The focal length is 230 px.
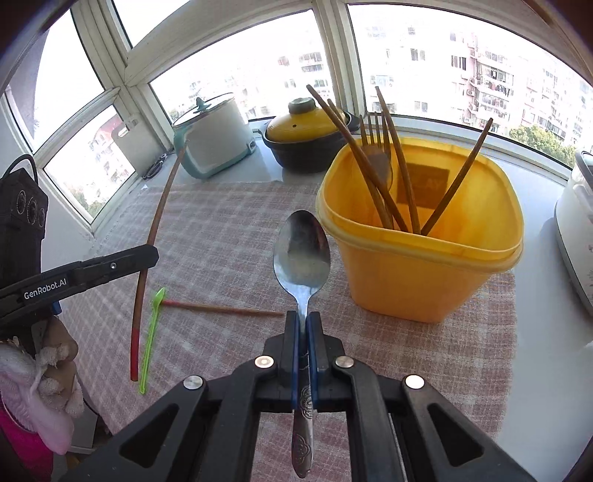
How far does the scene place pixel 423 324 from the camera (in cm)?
20.4

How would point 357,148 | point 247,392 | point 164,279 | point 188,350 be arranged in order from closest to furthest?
point 247,392
point 357,148
point 188,350
point 164,279

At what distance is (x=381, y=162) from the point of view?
166mm

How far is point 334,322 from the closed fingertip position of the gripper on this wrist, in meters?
0.114

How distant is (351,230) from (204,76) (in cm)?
69.1

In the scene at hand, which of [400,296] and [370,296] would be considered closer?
[400,296]

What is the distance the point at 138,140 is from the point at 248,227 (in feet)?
2.225

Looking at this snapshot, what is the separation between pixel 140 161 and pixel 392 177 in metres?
0.853

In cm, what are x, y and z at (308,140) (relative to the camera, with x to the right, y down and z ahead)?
(1.4, -17.9, 31.5)

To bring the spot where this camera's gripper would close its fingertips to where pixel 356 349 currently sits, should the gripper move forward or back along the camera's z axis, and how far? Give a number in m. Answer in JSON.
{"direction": "forward", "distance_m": 0.080}

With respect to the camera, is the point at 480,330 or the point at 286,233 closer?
the point at 286,233

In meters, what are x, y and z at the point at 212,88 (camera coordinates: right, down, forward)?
(-0.256, -0.503, 0.500)

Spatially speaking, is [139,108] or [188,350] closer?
[188,350]

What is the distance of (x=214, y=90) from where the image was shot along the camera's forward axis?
1.663 feet

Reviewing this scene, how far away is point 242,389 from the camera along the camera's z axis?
2.47 inches

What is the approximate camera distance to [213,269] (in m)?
0.316

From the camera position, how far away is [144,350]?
26.4 centimetres

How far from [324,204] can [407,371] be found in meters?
0.175

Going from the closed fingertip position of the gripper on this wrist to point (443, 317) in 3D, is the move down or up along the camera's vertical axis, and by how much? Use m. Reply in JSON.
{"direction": "down", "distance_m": 0.022}

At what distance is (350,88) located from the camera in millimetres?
374

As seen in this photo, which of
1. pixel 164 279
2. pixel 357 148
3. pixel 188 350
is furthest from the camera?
pixel 164 279

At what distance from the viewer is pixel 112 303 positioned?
338 mm

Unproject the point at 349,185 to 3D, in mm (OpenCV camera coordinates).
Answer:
(42, -60, 179)

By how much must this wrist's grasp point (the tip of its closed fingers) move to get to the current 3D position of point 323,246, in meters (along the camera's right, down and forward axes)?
(0.014, -0.044, 0.014)

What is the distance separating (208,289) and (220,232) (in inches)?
4.07

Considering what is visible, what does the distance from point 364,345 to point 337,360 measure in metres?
0.149

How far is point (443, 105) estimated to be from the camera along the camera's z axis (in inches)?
13.43
